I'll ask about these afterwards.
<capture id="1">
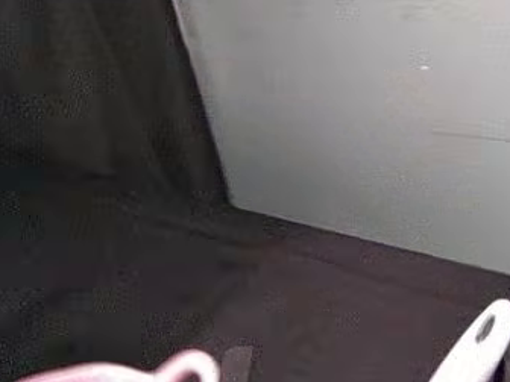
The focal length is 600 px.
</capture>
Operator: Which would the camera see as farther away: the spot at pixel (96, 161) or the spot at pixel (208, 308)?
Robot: the spot at pixel (96, 161)
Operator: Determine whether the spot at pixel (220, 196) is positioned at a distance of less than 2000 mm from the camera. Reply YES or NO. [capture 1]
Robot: YES
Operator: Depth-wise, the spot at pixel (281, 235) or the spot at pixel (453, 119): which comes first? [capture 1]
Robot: the spot at pixel (281, 235)
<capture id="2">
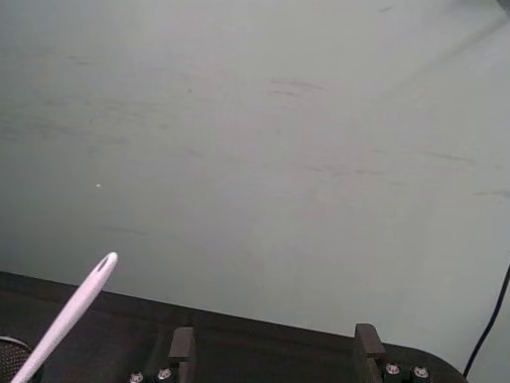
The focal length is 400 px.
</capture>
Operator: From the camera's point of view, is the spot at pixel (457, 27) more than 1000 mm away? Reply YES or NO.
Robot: NO
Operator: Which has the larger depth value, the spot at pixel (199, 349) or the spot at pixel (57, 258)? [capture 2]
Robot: the spot at pixel (57, 258)
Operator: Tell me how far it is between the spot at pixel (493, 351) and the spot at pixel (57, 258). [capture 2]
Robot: 930 mm
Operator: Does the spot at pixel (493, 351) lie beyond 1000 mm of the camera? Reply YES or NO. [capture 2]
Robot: NO
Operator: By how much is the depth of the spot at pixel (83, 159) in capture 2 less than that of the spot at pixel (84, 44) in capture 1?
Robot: 132 mm
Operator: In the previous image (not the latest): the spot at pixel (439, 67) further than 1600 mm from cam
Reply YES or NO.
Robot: NO
